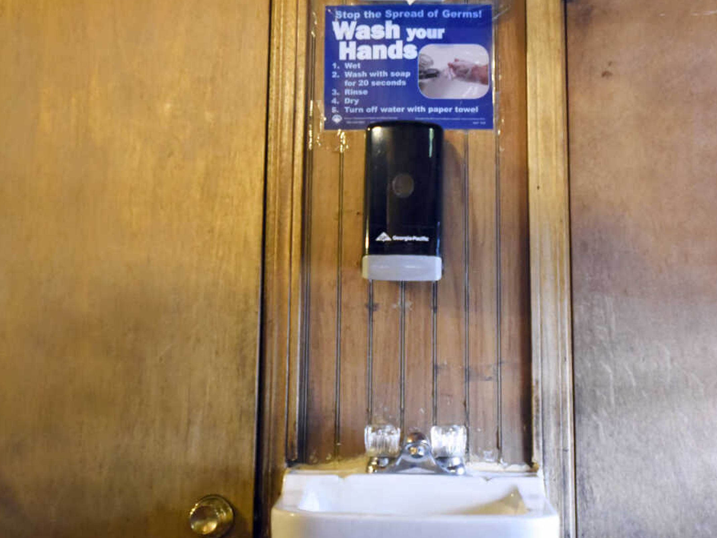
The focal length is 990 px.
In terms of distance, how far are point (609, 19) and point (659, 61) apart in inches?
5.3

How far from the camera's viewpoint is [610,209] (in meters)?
1.97

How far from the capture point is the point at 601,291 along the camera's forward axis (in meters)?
1.95

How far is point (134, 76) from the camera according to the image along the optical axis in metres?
2.04

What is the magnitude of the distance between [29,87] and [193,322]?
59 cm

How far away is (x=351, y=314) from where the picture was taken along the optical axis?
1.97 meters

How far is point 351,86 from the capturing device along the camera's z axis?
6.62ft

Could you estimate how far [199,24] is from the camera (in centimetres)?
204

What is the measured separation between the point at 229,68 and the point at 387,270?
21.4 inches

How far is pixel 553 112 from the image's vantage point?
1.98 m

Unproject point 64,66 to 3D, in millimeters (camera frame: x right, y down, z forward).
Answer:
(-601, -415, 2047)

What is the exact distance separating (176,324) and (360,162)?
486mm

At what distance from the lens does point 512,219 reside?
1.98 metres

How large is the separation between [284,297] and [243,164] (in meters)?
0.28

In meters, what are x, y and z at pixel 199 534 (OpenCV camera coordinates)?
(-0.30, 0.50, 1.91)

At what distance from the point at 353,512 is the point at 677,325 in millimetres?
746

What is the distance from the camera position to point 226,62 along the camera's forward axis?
2032 mm

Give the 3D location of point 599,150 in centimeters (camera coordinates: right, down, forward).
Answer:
(49, -24, 198)
